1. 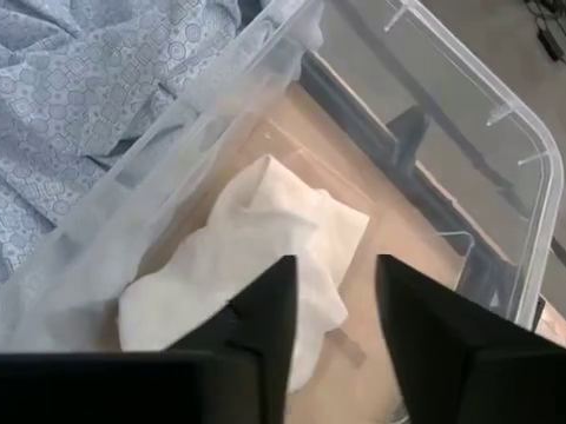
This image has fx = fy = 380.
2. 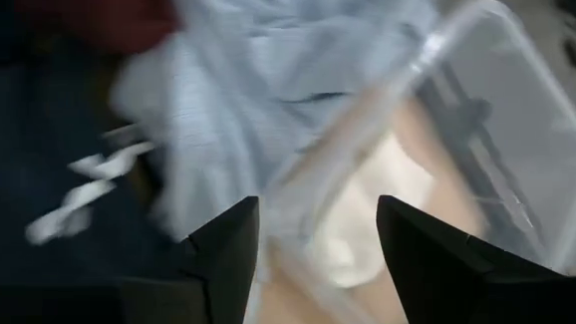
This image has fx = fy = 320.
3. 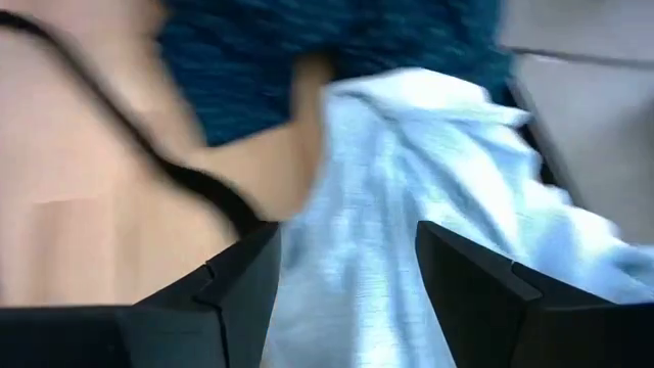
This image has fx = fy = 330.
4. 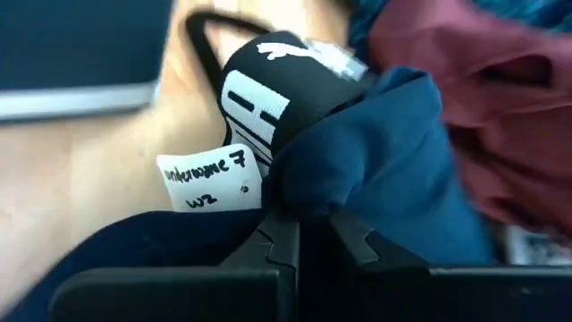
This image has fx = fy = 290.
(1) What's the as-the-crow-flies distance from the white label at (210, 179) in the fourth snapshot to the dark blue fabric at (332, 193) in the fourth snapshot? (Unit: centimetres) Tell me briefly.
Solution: That's roughly 6.0 cm.
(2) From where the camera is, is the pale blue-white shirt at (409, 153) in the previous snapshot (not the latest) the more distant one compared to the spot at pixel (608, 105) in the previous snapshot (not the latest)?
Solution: No.
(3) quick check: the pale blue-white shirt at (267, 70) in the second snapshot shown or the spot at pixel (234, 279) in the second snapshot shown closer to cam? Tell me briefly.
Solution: I'd say the spot at pixel (234, 279) in the second snapshot shown.
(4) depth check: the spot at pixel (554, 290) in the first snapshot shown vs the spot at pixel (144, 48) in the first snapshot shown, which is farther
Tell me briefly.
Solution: the spot at pixel (554, 290) in the first snapshot shown
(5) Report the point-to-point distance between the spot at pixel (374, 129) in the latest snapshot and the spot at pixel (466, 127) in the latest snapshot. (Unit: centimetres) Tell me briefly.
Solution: That's roughly 11.8 cm.
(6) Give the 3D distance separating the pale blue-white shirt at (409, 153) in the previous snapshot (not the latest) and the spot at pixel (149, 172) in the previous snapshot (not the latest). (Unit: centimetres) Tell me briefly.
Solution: approx 17.2 cm
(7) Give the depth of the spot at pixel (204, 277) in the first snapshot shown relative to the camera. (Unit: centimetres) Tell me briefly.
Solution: Depth: 25.8 cm.
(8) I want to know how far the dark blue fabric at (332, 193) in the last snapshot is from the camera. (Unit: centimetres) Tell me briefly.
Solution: 9.5 cm, roughly.
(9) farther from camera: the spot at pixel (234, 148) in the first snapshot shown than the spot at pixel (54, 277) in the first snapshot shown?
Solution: Yes.
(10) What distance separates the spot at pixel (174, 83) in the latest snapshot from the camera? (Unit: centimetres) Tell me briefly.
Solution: 17.4 cm.
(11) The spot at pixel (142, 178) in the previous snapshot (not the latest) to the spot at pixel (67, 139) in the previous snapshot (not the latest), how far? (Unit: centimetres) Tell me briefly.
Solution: About 5.4 cm.
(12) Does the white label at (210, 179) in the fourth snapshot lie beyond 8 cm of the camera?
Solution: Yes.
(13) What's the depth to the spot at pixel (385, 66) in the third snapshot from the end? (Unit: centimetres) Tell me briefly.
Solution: I'd say 24.3 cm.
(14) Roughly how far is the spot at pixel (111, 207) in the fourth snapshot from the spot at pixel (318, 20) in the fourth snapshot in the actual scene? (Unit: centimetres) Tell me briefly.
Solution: I'd say 21.2 cm.
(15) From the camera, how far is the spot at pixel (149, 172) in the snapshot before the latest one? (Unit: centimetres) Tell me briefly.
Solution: Depth: 22.4 cm.
